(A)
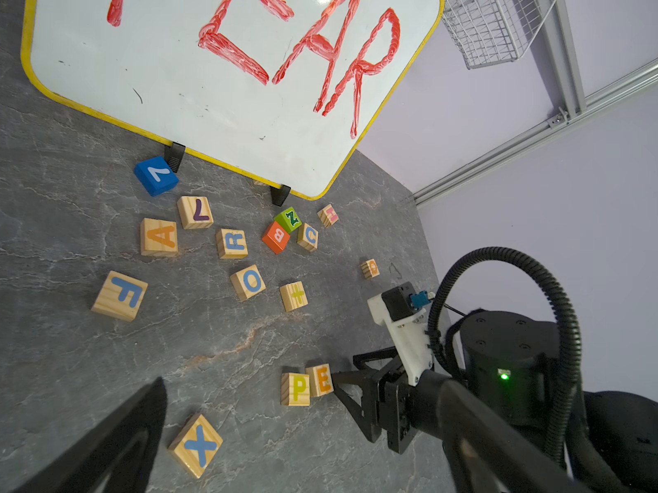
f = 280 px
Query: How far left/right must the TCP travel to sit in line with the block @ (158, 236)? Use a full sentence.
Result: Centering the tool tip on the block @ (158, 236) calls for a sideways translation of 12.9 cm to the left.
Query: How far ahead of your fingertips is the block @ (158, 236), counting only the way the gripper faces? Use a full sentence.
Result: Counting only the direction the gripper points, the block @ (158, 236) is ahead of the jaw tips by 17.7 cm.
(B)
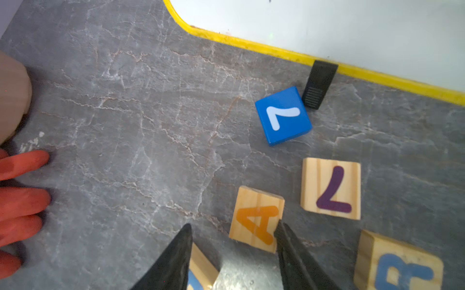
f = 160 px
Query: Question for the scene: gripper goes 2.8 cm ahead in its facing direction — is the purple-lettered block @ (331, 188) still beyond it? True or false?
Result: false
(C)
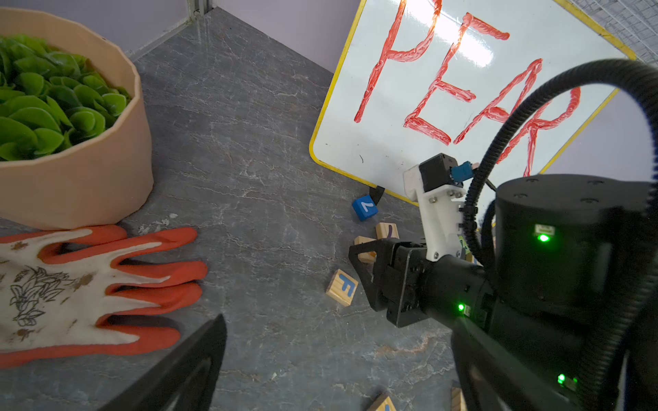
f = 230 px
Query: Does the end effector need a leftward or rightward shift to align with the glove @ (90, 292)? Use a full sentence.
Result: With respect to the fingers, the glove @ (90, 292) is located on the left.
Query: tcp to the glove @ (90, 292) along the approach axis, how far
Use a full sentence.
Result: In the gripper's forward direction, the gap from the tips to the glove @ (90, 292) measures 7.7 cm.
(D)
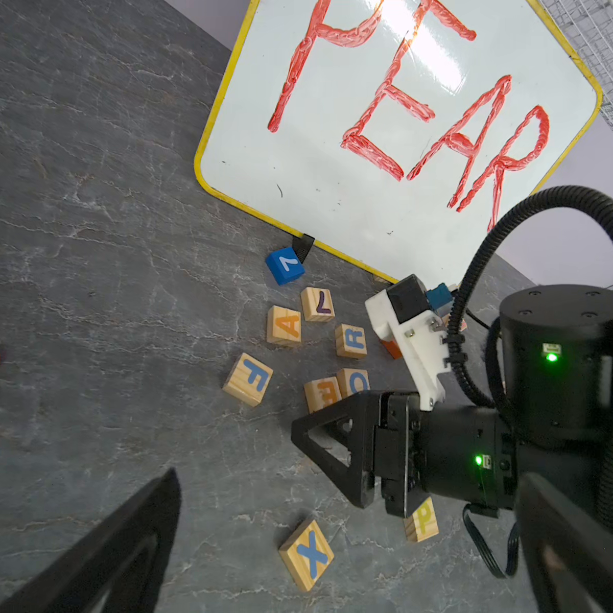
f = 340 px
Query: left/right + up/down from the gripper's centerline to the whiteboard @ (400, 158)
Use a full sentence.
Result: The end effector points straight at the whiteboard @ (400, 158) after shifting 6.7 cm to the right and 5.1 cm up.
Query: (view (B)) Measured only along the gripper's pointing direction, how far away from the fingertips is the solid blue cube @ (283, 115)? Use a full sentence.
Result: The along-axis distance from the fingertips to the solid blue cube @ (283, 115) works out to 4.0 cm.
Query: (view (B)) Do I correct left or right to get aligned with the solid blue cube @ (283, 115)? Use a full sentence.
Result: Measured against the claw, the solid blue cube @ (283, 115) lies right.
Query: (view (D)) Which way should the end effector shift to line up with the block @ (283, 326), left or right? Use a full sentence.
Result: Measured against the claw, the block @ (283, 326) lies left.
